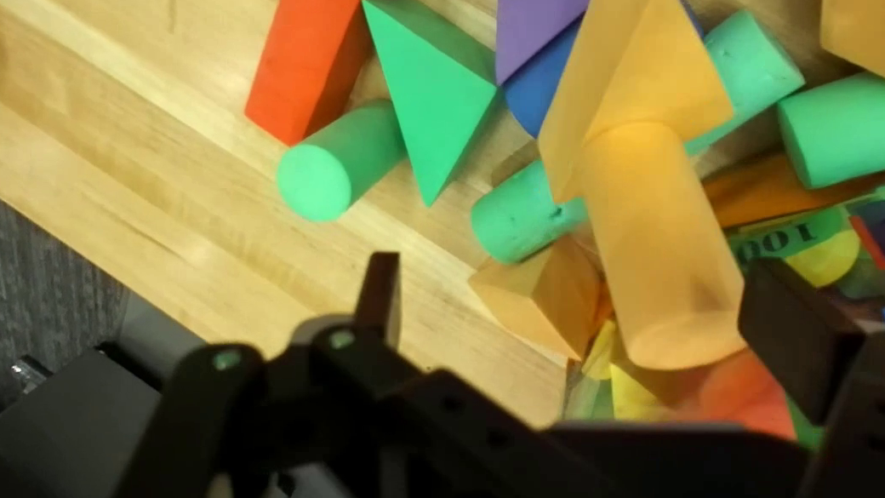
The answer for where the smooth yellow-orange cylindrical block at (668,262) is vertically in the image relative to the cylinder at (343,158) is down.
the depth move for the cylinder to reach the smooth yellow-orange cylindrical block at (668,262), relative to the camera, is closer
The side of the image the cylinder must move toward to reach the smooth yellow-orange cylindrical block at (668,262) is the right.
